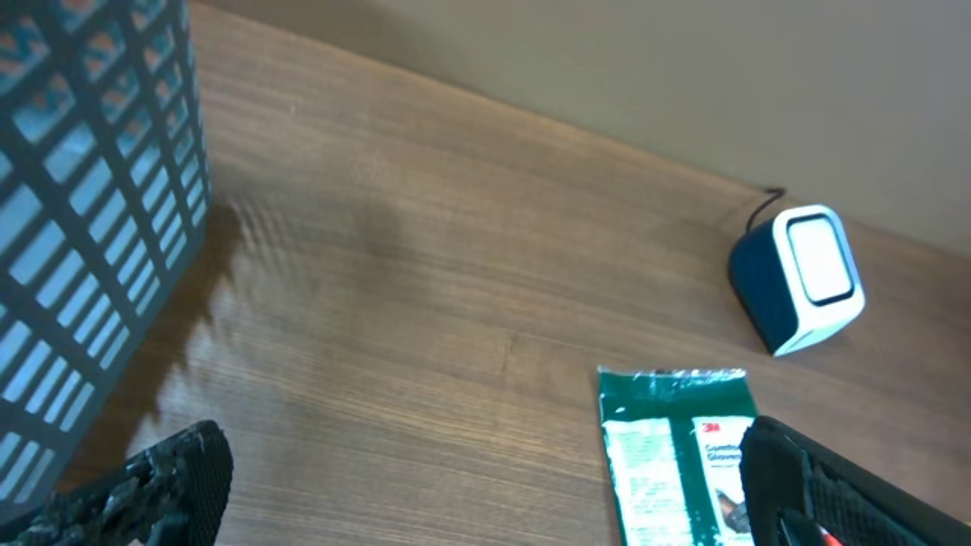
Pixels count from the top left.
What's the planar correction from the current tool axis to the green packet at <677, 454>? Don't use digits.
=> Right by fifteen centimetres, down by twenty-two centimetres
How far is the green packet at <677, 454> beyond where the jaws currently end, along the gripper axis? Don't use digits.
=> Twenty-one centimetres
